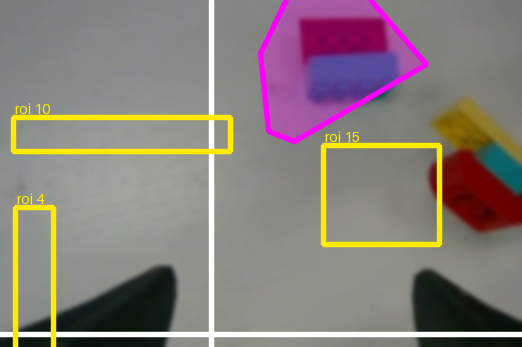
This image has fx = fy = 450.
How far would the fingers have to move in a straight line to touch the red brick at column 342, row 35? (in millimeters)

234 mm.

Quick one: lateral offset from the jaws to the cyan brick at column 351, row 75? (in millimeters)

Right: 35 mm.

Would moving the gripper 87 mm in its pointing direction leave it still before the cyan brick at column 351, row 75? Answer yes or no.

Yes.

